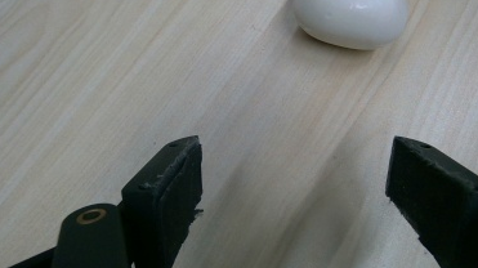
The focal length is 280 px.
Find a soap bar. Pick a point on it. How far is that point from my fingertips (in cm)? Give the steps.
Where the fingertips would meet: pixel (294, 155), depth ≈ 11.4 cm
Soap bar: pixel (351, 10), depth ≈ 11.7 cm
Forward = object depth − fingertip depth = 11.7 − 11.4 = 0.3 cm
Right of the fingertips ≈ 2.4 cm
Down from the fingertips ≈ -6.0 cm
Distance = √(forward² + right² + down²) = √(0.3² + 2.4² + (-6.0)²) = 6.5 cm
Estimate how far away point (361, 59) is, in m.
0.142
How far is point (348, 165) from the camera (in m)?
0.130
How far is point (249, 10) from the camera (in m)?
0.149
